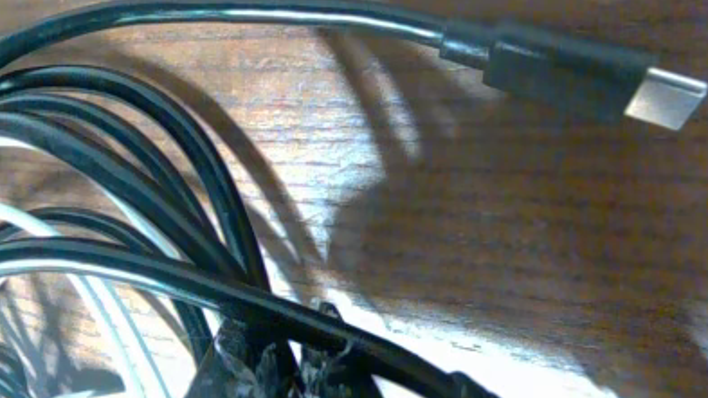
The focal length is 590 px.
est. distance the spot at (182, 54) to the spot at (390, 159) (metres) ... 0.046
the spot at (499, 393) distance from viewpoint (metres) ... 0.101
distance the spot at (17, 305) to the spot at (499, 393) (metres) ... 0.130
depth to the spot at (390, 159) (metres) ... 0.098
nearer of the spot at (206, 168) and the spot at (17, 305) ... spot at (206, 168)
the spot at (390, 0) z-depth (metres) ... 0.091
